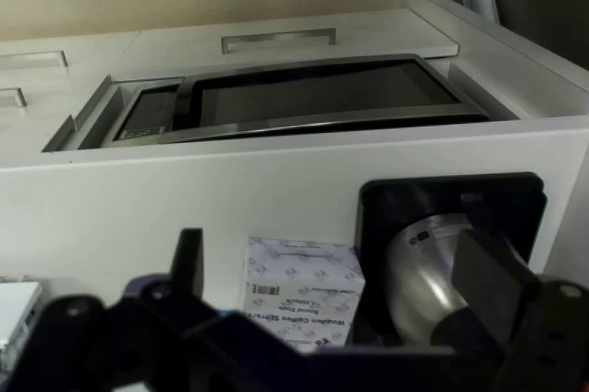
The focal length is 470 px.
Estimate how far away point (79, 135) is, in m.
0.750
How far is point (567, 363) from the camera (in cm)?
8.4
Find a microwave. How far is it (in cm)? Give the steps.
Pixel: (367, 93)
Edges: (119, 110), (454, 87)
Apparent span = √((454 - 119)² + (110 - 87)²) = 336 px
Actual span ≈ 55.4 cm
Distance from the camera = focal length · actual span / apparent span = 470 · 55.4 / 336 = 77.5 cm
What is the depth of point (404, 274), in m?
0.545
